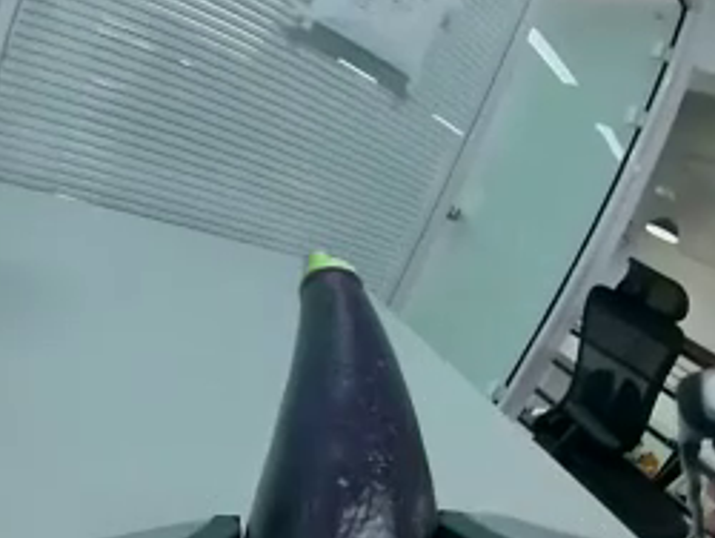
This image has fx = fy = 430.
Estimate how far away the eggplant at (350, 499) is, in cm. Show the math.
Real size ≈ 4.7 cm
Edges: (262, 478), (438, 520)
Size in pixels = sqrt((438 - 262)^2 + (520 - 478)^2) = 181 px
Distance = focal length * real size / size in pixels = 430 * 4.7 / 181 = 11.2 cm
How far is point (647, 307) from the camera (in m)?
1.460
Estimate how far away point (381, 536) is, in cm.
9.8
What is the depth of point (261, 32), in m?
0.810
